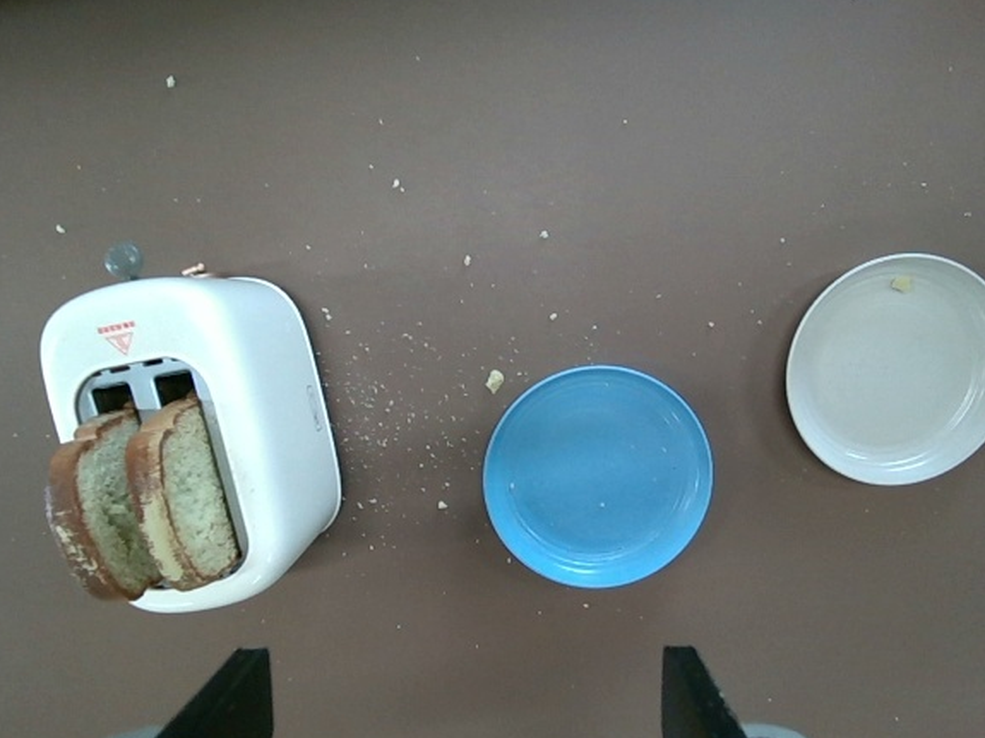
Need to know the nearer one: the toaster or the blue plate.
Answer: toaster
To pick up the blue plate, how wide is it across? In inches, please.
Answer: 7.8
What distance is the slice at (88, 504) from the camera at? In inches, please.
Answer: 14.5
